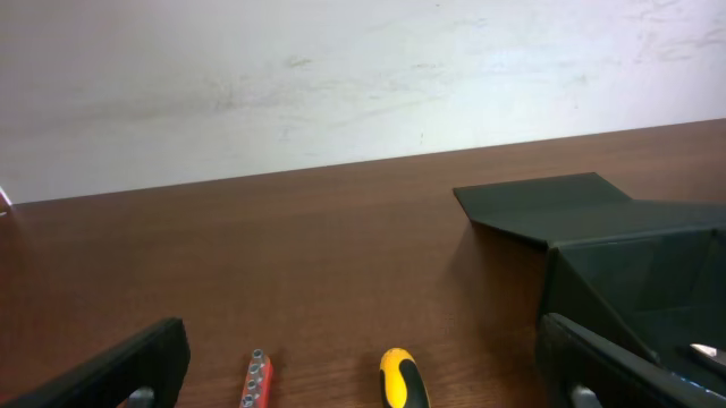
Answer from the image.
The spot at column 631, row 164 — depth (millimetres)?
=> 538 mm
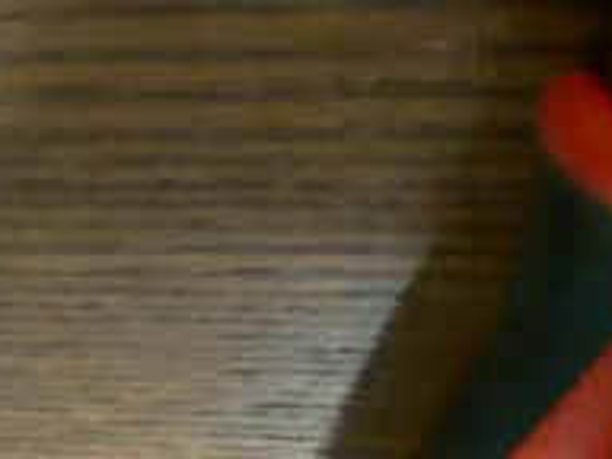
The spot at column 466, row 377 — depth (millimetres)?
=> 81 mm
